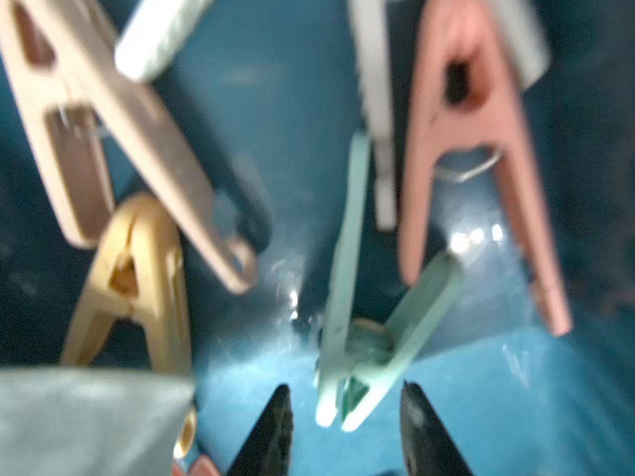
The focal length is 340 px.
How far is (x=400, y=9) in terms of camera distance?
0.221 feet

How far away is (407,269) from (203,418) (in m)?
0.089

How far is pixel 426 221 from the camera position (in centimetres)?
8.6

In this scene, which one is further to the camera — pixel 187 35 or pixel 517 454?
pixel 517 454

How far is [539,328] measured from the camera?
0.314ft

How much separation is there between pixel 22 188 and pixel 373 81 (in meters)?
0.094

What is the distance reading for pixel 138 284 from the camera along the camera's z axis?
0.094m

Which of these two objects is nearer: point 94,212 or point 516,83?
point 516,83

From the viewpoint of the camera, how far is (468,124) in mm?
68

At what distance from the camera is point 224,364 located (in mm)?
115

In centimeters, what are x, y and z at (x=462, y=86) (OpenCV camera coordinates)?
(3.2, -3.1, 7.2)

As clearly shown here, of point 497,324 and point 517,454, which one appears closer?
point 497,324

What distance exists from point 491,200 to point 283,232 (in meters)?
0.053

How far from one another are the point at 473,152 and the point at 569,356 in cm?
6.2

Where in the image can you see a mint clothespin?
(341, 334)

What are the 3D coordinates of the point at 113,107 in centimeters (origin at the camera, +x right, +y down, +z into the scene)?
(-4.2, -2.5, 7.1)

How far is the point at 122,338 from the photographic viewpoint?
0.113m

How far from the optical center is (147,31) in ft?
0.211
